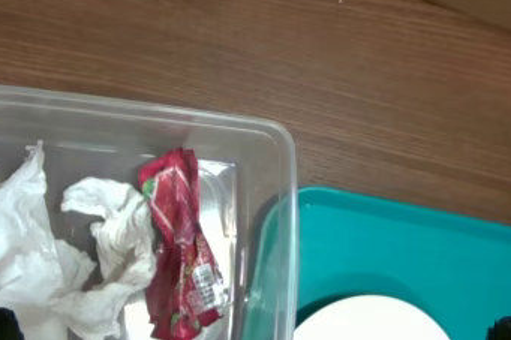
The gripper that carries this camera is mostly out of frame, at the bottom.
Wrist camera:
Prompt: gripper has to go left to reach the red wrapper at [183, 295]?
Response: yes

Prompt: Give the depth of the red wrapper at [183, 295] relative to the camera.
Response: 34.2 cm

